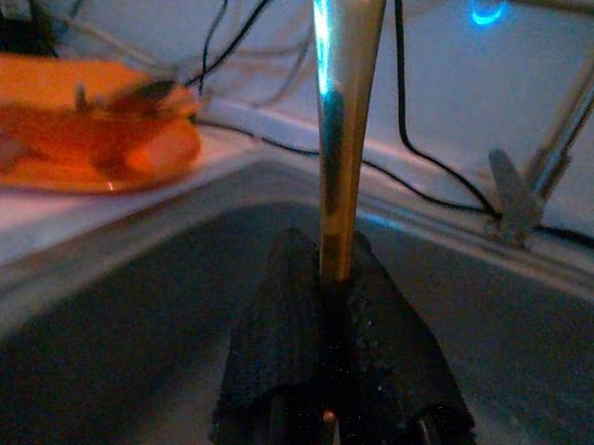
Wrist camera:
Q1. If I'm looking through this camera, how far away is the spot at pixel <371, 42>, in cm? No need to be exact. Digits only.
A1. 6

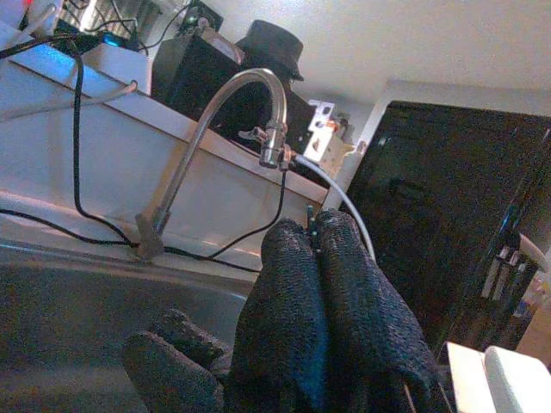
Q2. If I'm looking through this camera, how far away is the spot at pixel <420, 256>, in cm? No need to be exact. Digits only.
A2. 56

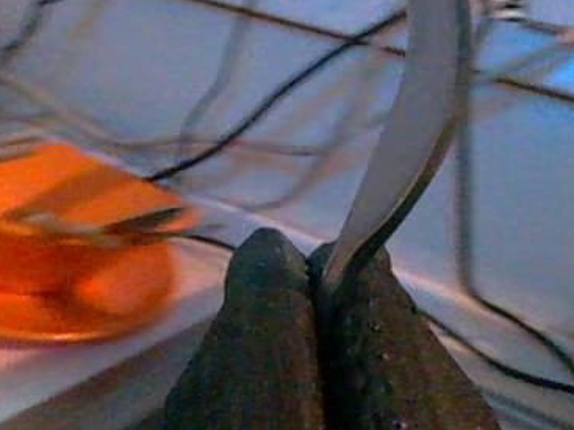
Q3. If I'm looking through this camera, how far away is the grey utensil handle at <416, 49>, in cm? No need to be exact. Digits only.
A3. 7

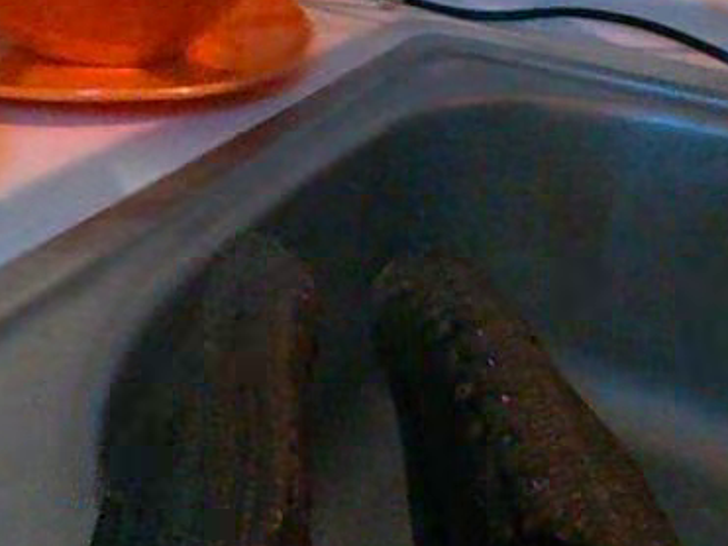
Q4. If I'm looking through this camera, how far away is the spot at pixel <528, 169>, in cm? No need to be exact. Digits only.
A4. 38

